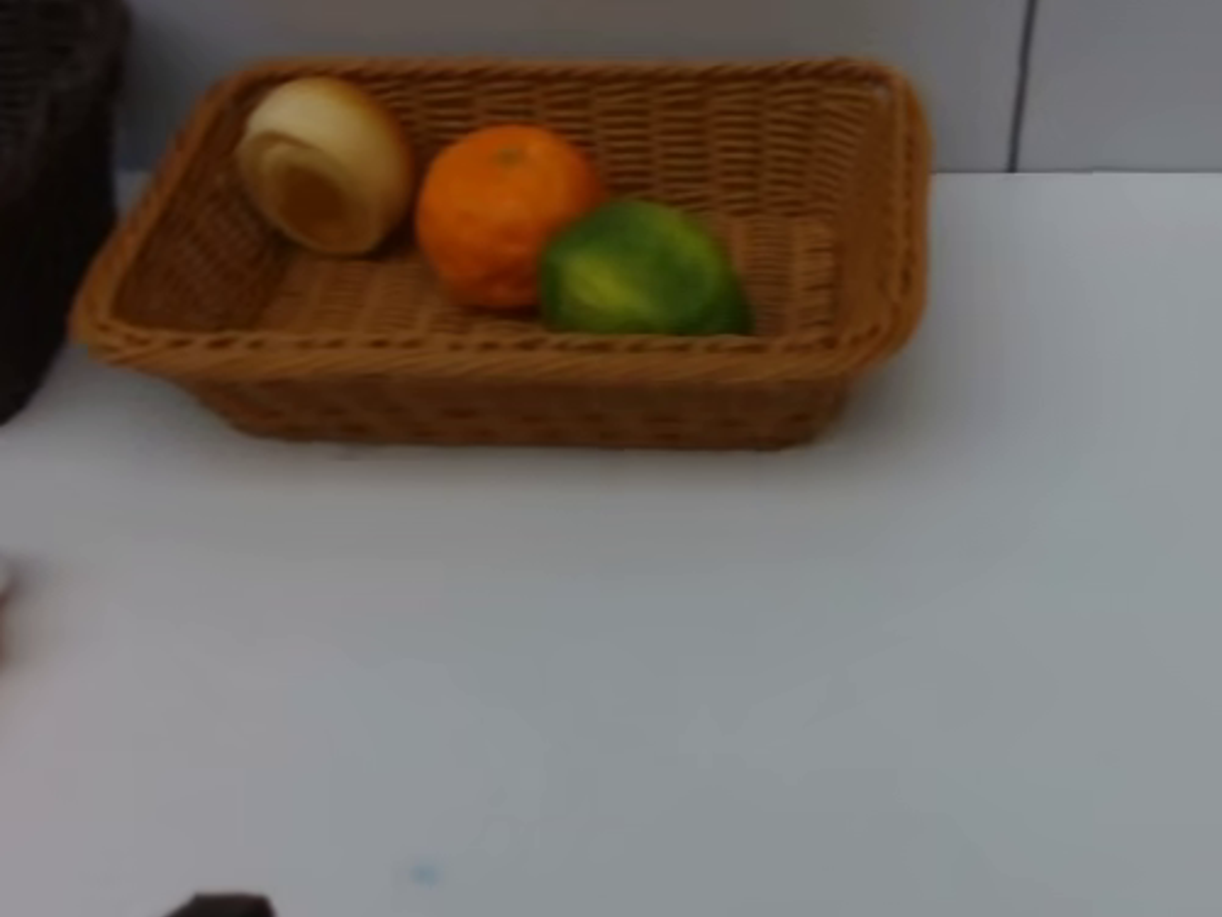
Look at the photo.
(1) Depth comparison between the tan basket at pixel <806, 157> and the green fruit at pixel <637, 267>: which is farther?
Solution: tan basket
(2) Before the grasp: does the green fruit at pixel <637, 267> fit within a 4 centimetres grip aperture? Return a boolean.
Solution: false
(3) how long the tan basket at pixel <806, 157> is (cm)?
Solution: 29.3
